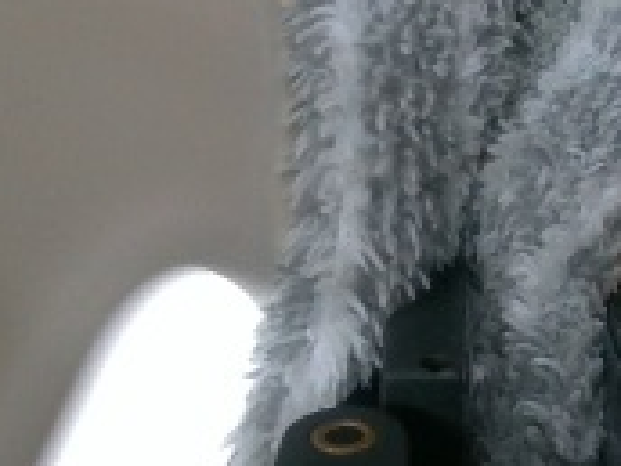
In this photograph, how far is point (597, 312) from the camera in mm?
84

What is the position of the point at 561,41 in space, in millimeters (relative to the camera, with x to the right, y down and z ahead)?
(33, -25, 99)

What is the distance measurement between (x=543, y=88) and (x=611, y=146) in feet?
0.041

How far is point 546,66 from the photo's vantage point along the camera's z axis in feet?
0.323

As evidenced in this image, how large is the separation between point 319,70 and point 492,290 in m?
0.036

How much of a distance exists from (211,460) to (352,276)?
0.117 m

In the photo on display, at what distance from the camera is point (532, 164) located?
0.093m

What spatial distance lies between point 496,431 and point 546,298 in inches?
0.63

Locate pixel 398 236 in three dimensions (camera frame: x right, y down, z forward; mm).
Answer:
(11, 0, 92)

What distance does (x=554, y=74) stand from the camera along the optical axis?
97 mm

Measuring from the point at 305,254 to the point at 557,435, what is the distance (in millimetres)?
37

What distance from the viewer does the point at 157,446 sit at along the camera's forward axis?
0.203 meters

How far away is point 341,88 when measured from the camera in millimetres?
98

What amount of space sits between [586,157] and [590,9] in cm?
2.1

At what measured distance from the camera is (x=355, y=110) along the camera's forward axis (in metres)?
0.096

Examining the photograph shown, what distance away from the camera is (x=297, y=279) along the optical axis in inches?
3.90

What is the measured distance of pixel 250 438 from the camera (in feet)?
0.353

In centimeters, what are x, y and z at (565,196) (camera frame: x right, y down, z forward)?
(3.0, -0.4, 8.9)
